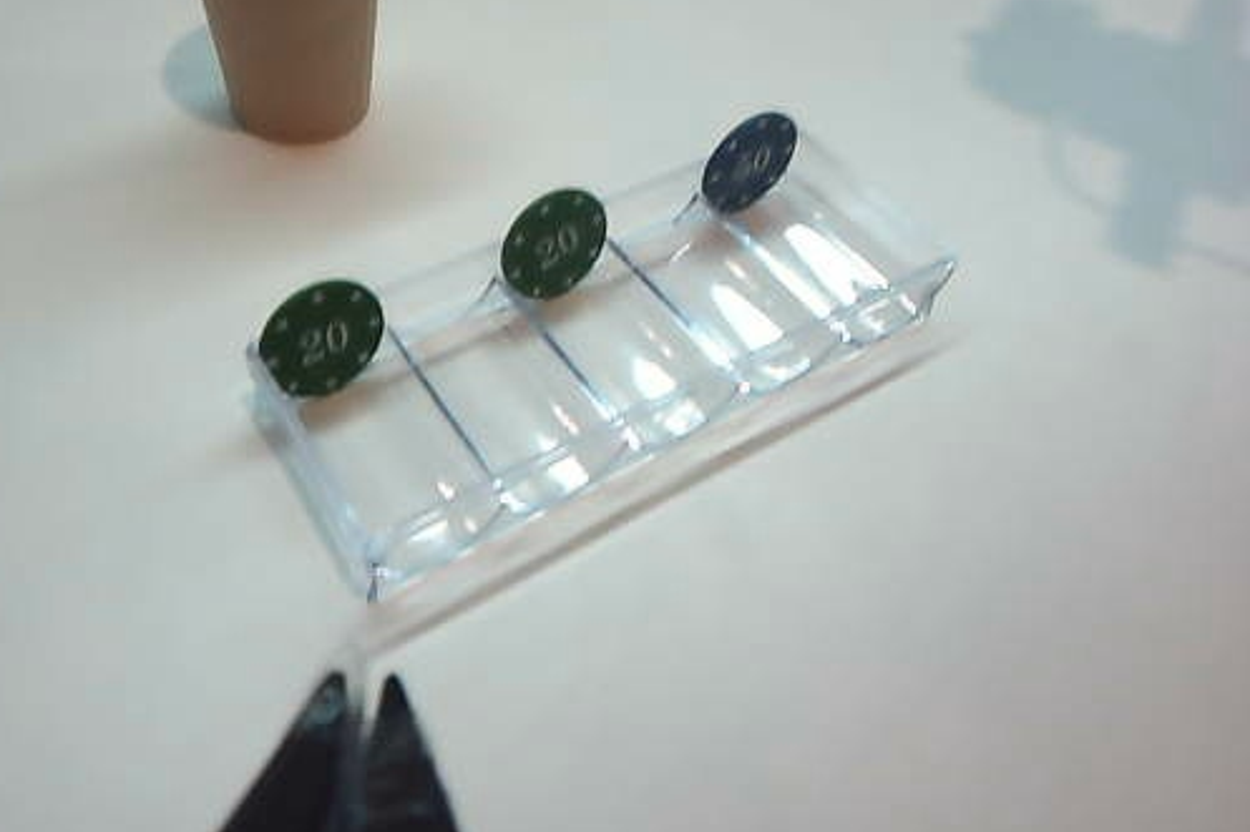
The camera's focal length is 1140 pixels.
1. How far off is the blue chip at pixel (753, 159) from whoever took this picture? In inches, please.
15.4 inches
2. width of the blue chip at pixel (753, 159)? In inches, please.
1.6 inches
